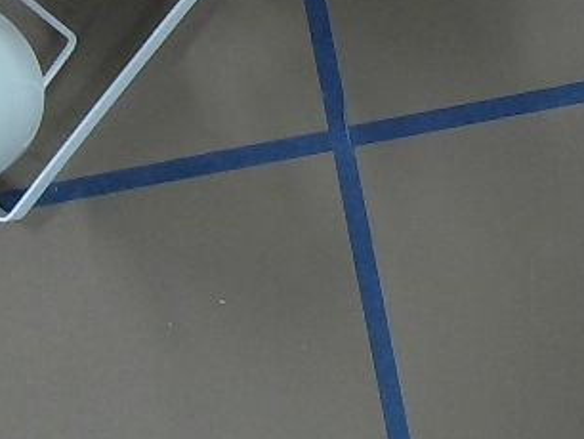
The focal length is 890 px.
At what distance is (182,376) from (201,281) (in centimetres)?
4.4

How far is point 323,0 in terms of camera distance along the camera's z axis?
0.403m

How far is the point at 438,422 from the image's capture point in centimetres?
40.5

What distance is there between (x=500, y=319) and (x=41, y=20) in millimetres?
250

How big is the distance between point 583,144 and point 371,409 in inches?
6.11

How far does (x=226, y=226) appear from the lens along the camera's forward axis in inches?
16.20

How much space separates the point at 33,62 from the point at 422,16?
17.2 cm

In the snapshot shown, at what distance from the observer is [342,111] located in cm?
40.4

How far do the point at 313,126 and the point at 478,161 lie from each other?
7.7 centimetres

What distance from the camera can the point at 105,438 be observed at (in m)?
0.421

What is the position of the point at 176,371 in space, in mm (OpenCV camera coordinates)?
(-52, 69, 417)

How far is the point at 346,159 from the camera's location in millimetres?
405

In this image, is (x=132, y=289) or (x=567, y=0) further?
(x=132, y=289)

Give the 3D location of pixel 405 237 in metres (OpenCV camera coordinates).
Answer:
(0.052, 0.008, 0.403)

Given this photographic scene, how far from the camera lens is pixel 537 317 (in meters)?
0.398

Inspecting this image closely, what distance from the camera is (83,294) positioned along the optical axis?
420mm

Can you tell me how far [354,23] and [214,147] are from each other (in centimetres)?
8.5

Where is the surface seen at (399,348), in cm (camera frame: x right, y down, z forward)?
(4.9, 5.9, 40.6)

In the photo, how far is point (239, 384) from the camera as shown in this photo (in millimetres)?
414
